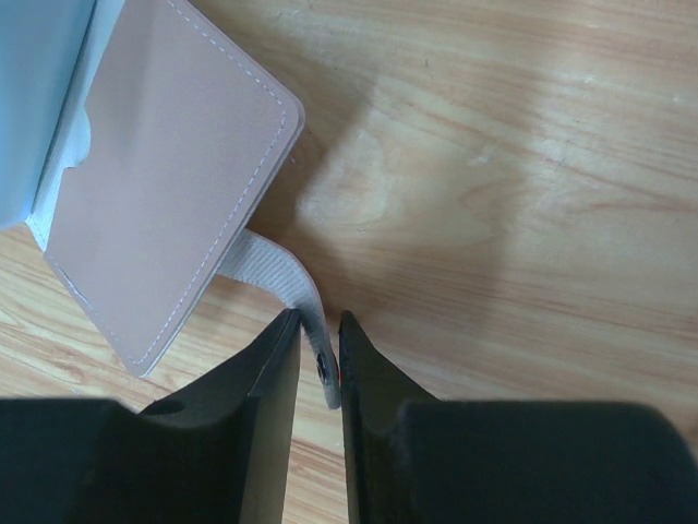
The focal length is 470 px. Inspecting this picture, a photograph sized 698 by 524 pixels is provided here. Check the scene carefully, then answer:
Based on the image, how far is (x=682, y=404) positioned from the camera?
0.441 feet

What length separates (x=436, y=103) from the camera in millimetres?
121

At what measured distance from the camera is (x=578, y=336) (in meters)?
0.135

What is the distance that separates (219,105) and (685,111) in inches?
4.24

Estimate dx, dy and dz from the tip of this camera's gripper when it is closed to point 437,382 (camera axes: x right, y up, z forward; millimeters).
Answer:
(39, -20, 3)

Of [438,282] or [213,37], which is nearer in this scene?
[213,37]

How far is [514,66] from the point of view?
0.113 meters

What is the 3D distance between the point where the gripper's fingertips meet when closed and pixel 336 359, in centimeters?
1.6

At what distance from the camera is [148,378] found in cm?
18.6

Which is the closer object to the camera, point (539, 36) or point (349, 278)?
point (539, 36)

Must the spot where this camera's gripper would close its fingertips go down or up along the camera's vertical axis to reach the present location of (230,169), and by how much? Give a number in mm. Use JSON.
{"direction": "up", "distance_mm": 41}

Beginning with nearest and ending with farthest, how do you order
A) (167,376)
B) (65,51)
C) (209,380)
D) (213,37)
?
(209,380)
(213,37)
(65,51)
(167,376)

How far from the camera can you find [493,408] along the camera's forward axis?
0.109ft

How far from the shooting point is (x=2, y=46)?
0.117 m

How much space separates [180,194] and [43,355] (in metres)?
0.130

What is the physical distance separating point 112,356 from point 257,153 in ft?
0.412

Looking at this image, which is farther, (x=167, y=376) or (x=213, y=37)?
(x=167, y=376)

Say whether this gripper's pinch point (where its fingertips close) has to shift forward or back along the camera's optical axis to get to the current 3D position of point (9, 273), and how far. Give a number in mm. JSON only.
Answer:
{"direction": "forward", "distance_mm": 35}

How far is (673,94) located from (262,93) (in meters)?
0.093

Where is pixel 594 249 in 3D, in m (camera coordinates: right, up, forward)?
(0.065, 0.003, 0.125)

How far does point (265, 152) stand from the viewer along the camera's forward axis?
107mm

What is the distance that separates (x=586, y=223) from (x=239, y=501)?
0.106 metres

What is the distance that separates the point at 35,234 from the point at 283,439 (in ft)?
0.388

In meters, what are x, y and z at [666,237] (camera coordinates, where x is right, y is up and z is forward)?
(0.080, 0.006, 0.119)

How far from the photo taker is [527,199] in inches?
4.89

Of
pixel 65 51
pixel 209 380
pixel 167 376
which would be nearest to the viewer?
pixel 209 380

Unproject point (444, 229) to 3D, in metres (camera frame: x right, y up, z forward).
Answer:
(0.027, 0.009, 0.133)
